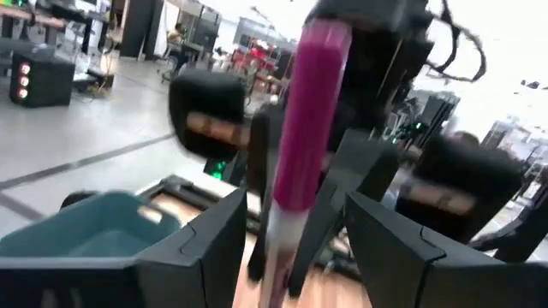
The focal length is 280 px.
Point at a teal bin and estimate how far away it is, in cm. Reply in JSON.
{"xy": [113, 225], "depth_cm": 47.7}
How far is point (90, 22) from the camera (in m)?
3.35
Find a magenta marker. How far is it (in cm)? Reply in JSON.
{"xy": [326, 38], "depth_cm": 5.7}
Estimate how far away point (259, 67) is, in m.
4.64
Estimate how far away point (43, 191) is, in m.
1.76
